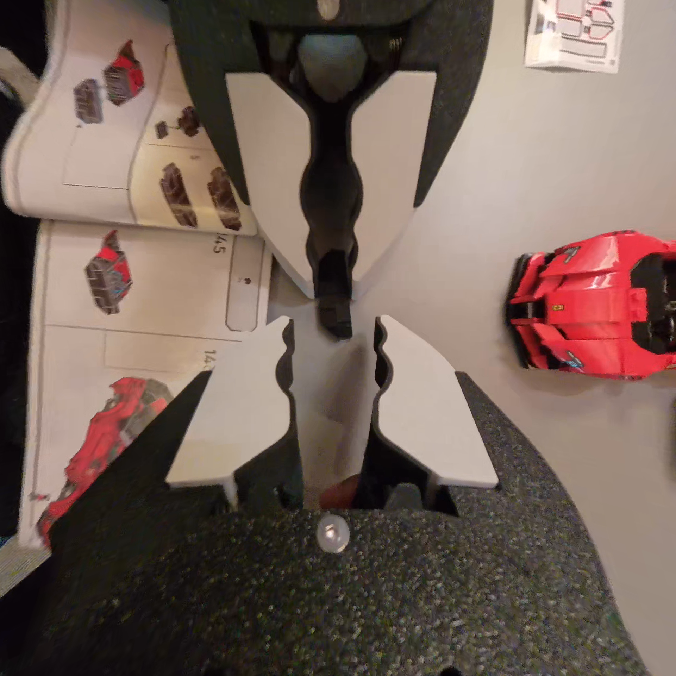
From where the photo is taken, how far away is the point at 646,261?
0.136 metres

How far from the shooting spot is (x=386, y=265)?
16.0cm

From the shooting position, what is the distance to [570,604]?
1.78 inches

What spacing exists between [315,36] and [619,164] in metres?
0.179

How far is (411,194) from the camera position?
111 millimetres

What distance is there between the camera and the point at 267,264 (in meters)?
0.155

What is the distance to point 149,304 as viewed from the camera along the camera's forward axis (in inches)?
6.11

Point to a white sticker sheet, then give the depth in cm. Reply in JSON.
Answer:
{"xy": [574, 32], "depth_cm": 15.9}

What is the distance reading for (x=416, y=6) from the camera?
0.252 feet

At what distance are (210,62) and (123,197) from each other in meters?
0.083

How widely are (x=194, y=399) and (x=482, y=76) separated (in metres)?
0.221

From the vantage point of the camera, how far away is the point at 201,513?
2.20 inches

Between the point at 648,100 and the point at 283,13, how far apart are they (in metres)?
0.212

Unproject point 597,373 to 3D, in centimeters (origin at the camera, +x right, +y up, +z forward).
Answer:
(12.4, -1.7, 13.5)

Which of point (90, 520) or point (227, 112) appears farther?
point (227, 112)

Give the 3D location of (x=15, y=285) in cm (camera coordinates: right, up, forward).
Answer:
(-17.8, 2.9, 15.6)

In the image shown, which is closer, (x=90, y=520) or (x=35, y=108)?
(x=90, y=520)

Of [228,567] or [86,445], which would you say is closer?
[228,567]
